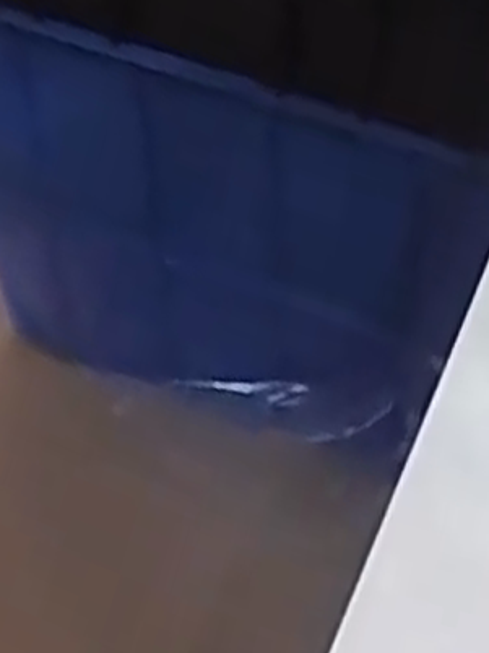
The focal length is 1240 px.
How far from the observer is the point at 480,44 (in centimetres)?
80.9

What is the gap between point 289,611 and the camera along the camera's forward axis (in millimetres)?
1468

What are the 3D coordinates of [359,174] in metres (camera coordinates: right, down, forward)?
(0.088, -0.116, 0.945)

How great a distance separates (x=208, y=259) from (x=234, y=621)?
0.571 metres

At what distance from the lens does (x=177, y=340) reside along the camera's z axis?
122.2 centimetres

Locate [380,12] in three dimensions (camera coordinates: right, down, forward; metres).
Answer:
(0.094, -0.216, 0.843)

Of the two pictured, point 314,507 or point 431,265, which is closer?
point 431,265

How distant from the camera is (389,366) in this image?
1089 millimetres

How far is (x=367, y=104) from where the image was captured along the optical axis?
2.925 ft

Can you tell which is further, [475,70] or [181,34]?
[181,34]

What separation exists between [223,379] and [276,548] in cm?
30.8

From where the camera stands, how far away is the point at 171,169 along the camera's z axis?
3.496 ft

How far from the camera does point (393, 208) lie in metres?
0.952

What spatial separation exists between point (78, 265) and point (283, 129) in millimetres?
334

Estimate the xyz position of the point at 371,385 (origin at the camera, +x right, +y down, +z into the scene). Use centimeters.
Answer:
(11.4, 5.3, 111.4)

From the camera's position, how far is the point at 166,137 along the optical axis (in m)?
1.034

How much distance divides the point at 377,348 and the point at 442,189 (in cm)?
21.9

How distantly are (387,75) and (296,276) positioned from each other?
0.263 meters

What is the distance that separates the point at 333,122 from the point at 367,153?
0.034 meters

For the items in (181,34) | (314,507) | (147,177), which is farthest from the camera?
(314,507)

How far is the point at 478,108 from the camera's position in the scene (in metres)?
0.847

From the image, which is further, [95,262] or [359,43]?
[95,262]

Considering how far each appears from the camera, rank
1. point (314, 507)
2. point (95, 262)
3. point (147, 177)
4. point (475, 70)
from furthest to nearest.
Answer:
point (314, 507), point (95, 262), point (147, 177), point (475, 70)
